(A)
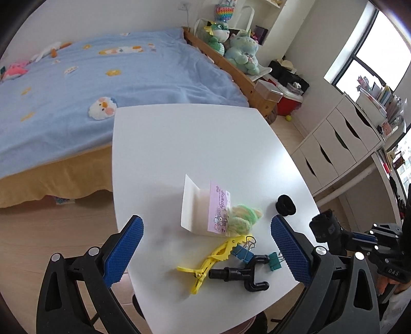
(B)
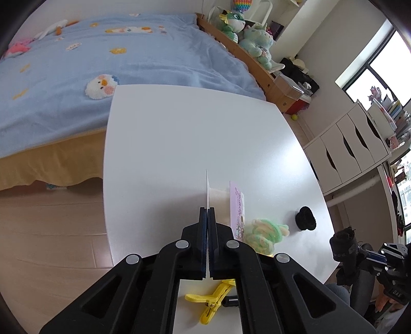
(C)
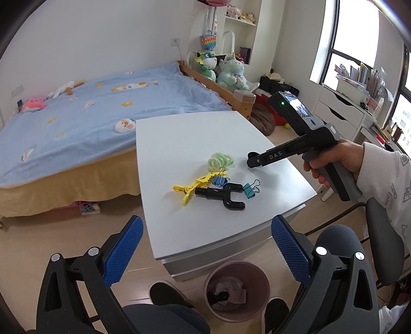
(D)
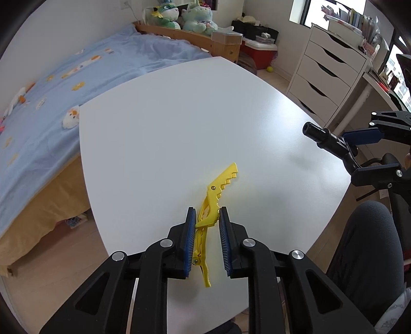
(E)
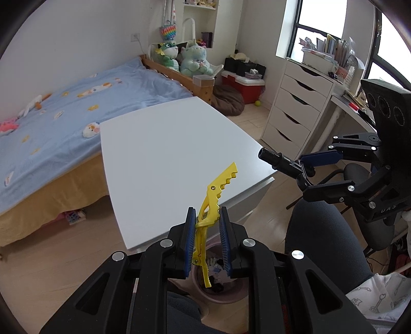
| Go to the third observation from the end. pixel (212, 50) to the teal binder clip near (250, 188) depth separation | 875 mm |
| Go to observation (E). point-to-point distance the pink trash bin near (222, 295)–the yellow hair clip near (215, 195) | 543 mm |
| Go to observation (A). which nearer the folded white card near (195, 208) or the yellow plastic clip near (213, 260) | the yellow plastic clip |
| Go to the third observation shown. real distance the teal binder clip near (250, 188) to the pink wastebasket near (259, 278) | 368 mm |
